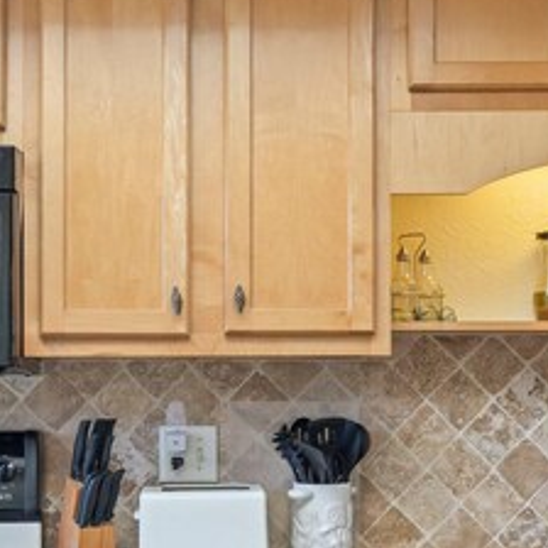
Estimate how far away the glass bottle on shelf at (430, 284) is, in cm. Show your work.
Edges: (426, 246), (428, 322)
True span ≈ 15.9 cm
Span in pixels = √((428 - 426)² + (322 - 246)²) = 76 px
Focal length ≈ 1150 px
Distance from the camera = focal length · true span / span in pixels = 1150 · 15.9 / 76 = 240.6 cm
